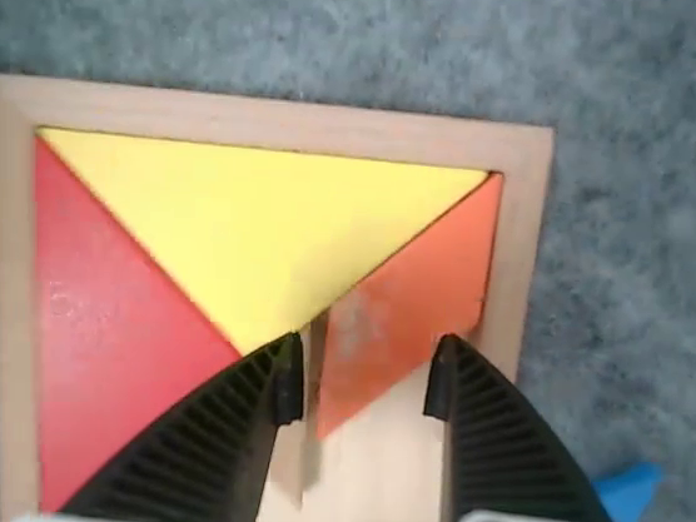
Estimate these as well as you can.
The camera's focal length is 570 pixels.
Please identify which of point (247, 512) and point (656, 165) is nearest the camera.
point (247, 512)
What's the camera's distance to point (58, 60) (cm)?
approx. 13.2 centimeters
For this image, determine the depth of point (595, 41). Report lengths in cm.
approx. 14.0 centimeters
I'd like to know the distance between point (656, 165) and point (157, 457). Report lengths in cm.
approx. 13.3 centimeters
